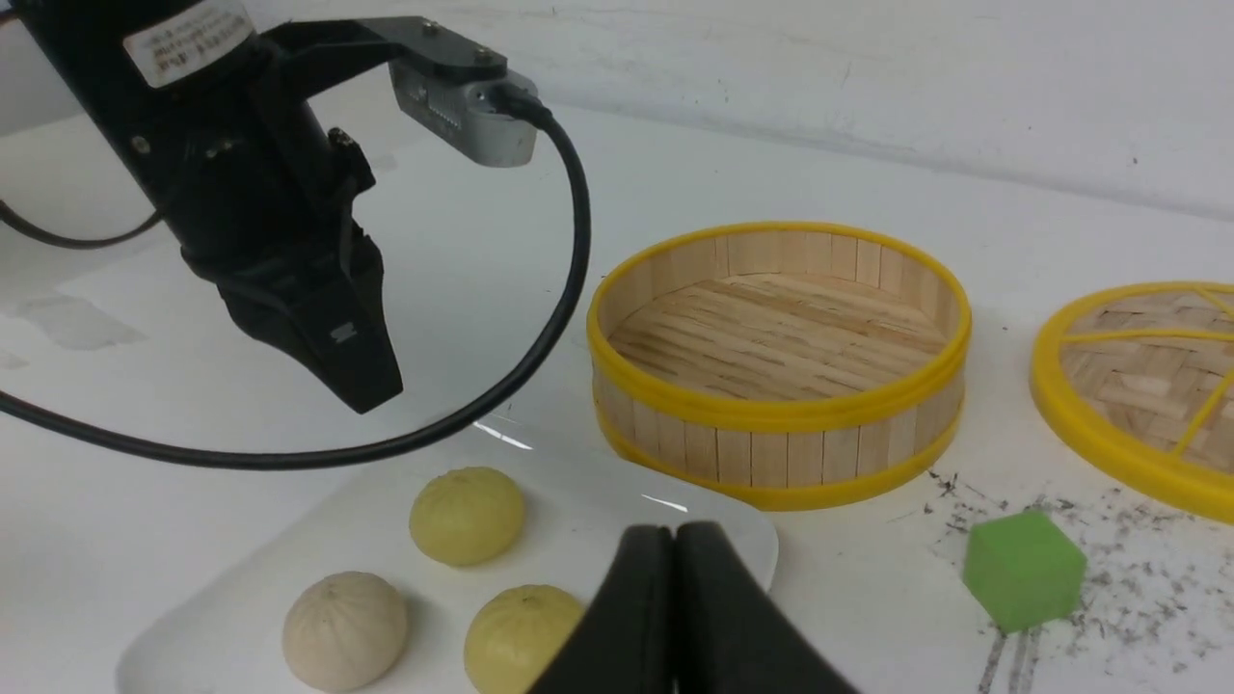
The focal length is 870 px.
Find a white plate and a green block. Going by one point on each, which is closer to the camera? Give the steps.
White plate: at (207, 652), depth ≈ 40.4 cm
Green block: at (1026, 565), depth ≈ 36.7 cm
Comparison: 36.7 < 40.4
Closer: green block
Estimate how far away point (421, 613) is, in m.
0.416
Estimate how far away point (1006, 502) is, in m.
0.446
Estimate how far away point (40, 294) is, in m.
0.760
